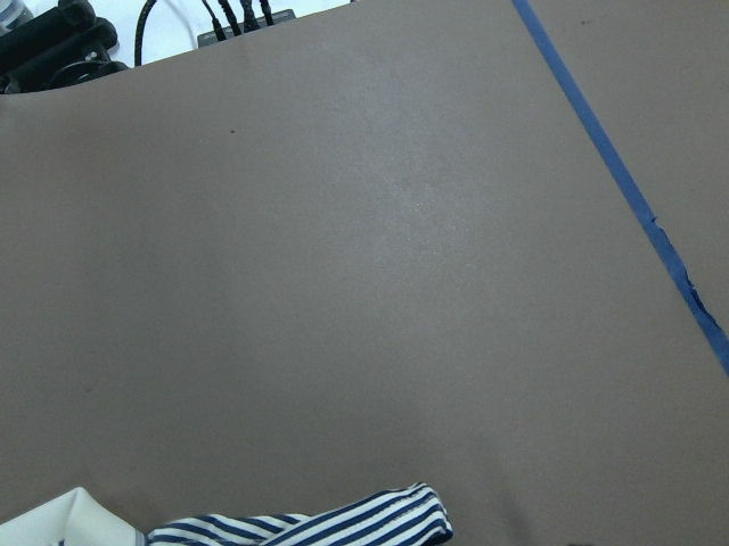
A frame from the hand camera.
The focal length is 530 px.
How far off is point [96, 245] from point [433, 139] (centimetres)?
21.6
Has point [485, 39] got more than 20 cm of space between it and the camera? (Y/N)
Y.
Please report the distance between the lens and point [433, 139]. Answer in centimetres.
33.1
Which is farther from the spot the photo was taken from, point [344, 515] or point [16, 58]?
point [16, 58]
